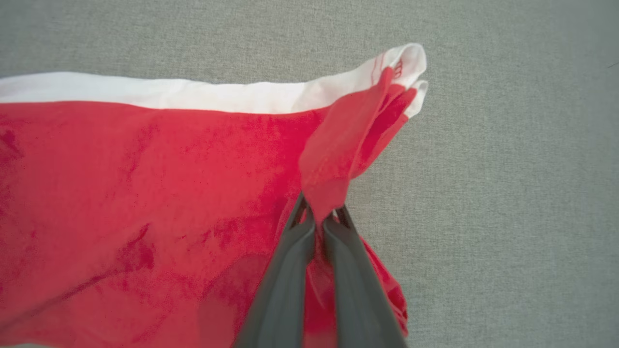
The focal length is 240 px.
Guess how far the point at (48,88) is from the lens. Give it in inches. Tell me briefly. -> Somewhere near 6.0 inches.
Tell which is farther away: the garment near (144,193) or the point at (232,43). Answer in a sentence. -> The point at (232,43) is further away.
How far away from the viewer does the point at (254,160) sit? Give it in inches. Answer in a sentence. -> The point at (254,160) sits about 6.4 inches away.
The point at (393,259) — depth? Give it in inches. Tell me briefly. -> 6.7 inches or so.
